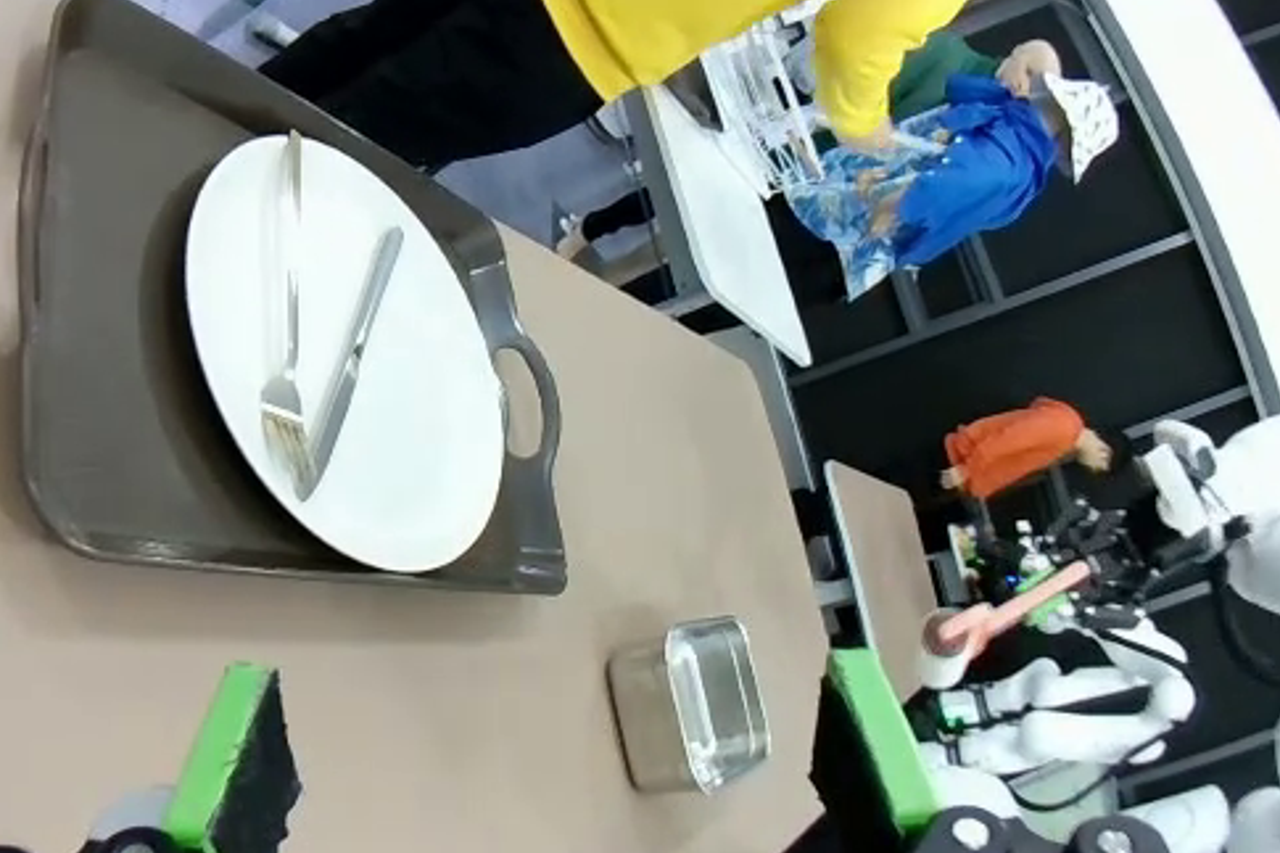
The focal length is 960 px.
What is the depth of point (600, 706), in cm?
66.0
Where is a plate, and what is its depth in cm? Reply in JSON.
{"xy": [410, 487], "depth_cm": 53.0}
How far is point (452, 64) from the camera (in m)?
1.13
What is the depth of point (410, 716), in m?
0.49
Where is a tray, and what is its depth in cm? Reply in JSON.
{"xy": [138, 479], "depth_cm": 38.5}
